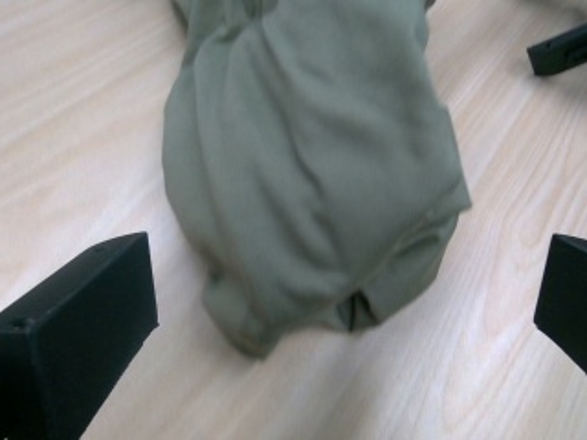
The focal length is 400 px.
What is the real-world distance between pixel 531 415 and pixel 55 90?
26.3cm

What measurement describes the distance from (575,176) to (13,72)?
30.5cm

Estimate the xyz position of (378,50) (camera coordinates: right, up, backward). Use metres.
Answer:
(0.025, 0.050, -0.116)

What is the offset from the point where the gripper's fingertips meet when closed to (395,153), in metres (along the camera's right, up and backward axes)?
(0.015, 0.027, -0.001)

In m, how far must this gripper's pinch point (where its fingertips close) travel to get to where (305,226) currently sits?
0.014

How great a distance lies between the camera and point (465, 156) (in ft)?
0.697

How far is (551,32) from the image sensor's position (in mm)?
276

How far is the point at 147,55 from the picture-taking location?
22.4cm

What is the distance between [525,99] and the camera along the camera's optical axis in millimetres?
239

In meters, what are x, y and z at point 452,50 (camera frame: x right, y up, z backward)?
(0.104, 0.111, -0.255)

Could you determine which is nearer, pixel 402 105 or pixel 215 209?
pixel 402 105

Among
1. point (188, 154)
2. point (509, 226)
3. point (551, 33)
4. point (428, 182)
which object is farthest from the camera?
point (551, 33)

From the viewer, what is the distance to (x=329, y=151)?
120 millimetres

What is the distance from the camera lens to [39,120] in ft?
0.648

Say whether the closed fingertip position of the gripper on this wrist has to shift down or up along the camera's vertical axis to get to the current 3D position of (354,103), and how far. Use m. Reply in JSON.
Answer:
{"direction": "up", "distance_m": 0.042}

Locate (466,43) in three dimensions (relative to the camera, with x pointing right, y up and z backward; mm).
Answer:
(116, 118, -260)

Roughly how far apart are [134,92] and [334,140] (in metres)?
0.139

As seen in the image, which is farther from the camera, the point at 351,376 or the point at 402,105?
the point at 351,376

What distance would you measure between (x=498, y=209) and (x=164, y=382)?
17.2 centimetres

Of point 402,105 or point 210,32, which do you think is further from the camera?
point 210,32

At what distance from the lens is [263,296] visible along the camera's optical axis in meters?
0.127

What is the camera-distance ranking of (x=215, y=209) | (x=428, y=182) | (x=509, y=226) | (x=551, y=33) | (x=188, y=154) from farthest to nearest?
(x=551, y=33), (x=509, y=226), (x=188, y=154), (x=215, y=209), (x=428, y=182)

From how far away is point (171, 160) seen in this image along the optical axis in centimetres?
16.5

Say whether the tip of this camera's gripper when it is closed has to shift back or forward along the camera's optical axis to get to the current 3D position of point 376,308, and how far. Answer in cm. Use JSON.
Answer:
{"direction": "forward", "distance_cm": 4.3}

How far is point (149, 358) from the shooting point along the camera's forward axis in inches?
5.93

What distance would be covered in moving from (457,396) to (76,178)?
188 mm

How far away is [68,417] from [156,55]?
20.7 centimetres
